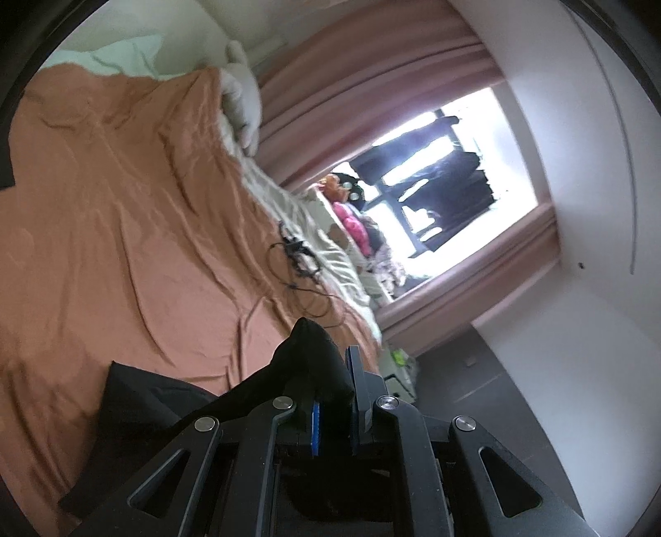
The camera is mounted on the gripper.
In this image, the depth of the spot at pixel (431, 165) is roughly 2.00 m.
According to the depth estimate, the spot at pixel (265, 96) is 1.21 m from the camera.
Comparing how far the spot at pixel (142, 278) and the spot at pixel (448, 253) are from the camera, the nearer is the spot at pixel (142, 278).
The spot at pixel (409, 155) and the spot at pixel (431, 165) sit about 0.31 m from each other.
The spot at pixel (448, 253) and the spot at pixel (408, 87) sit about 1.44 m from each other.
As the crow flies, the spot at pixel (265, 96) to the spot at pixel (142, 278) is 1.41 m.
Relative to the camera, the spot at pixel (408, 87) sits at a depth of 1.17 m.
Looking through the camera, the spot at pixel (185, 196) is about 0.60 m away.
